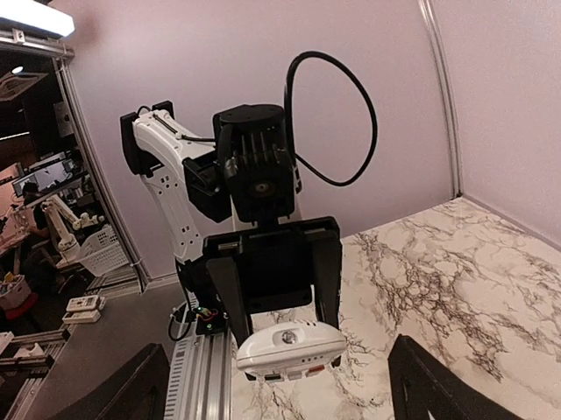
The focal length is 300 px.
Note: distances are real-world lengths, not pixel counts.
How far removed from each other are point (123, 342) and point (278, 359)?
664mm

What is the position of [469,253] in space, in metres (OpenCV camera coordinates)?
(0.426, 0.099, 0.558)

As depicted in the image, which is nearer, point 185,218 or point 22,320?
point 185,218

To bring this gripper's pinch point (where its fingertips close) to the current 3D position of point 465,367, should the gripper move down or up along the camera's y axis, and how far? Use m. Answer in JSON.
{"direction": "down", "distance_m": 0.178}

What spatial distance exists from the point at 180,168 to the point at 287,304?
0.215m

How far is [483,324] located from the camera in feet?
1.263

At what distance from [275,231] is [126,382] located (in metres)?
0.159

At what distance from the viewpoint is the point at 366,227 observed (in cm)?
87.8

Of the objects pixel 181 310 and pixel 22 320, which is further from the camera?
pixel 22 320

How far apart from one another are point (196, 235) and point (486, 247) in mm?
621

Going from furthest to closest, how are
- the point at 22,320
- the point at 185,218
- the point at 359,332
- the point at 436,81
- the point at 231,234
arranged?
the point at 22,320 → the point at 436,81 → the point at 185,218 → the point at 359,332 → the point at 231,234

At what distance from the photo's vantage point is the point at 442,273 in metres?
0.535

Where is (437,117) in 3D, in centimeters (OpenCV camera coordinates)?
(50.0, -27.5, 80.0)

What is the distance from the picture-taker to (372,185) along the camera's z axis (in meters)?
0.842

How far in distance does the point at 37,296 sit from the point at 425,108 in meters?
2.714

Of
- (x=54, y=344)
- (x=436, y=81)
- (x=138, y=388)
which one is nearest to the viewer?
(x=138, y=388)

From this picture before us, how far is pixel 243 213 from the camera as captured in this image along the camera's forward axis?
0.615 feet

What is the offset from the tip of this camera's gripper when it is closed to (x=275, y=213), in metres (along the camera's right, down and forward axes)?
(-0.001, -0.048, 0.102)

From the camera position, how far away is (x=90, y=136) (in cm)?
71.8

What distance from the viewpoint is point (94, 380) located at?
0.493 metres

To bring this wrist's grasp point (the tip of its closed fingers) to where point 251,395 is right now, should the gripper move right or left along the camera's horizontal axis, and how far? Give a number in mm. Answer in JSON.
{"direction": "left", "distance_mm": 38}

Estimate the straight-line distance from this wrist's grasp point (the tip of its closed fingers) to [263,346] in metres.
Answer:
0.018

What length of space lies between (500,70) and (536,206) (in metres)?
0.332

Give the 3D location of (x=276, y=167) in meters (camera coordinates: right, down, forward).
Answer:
(0.002, -0.021, 0.156)

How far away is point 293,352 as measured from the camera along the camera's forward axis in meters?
0.109

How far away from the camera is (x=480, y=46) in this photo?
55.0 centimetres

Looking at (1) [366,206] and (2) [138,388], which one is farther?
(1) [366,206]
